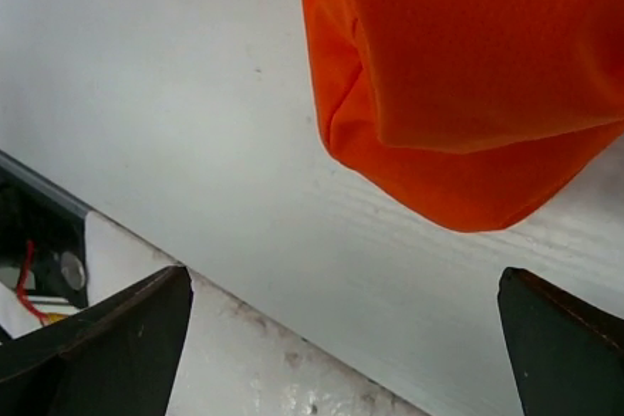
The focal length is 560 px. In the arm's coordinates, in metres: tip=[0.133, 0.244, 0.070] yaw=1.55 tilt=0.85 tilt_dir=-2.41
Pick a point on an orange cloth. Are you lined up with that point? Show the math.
Orange cloth: pixel (506, 12)
Where the gripper would land if lowered vertically: (447, 225)
Error right in the picture ≈ 0.049 m
Error up in the picture ≈ 0.066 m
Picture right, in the arm's axes = (cos(yaw), sin(yaw)) = (cos(1.55), sin(1.55)) = (0.021, 1.000)
Picture up, in the arm's axes = (-sin(yaw), cos(yaw)) = (-1.000, 0.021)
Move = error right × picture right + error up × picture up = 0.049 × (0.021, 1.000) + 0.066 × (-1.000, 0.021) = (-0.065, 0.050) m
New position = tip + move = (0.133, 0.244) + (-0.065, 0.050) = (0.068, 0.294) m
Length of the move = √((-0.065)² + 0.050²) = 0.082 m
Lined up (within 0.02 m)? 0.082 ≥ 0.02, so no
